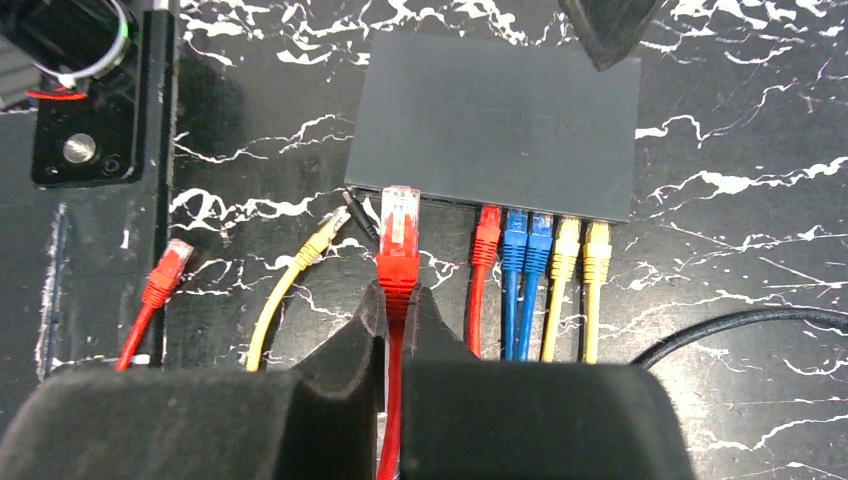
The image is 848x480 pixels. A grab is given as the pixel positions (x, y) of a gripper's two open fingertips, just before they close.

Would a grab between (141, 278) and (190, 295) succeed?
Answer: Yes

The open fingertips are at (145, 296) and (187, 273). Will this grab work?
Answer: No

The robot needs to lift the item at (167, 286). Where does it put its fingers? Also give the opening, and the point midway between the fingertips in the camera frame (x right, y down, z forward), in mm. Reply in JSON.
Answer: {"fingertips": [[137, 281], [181, 311]], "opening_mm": 35, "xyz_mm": [-161, 31, 260]}

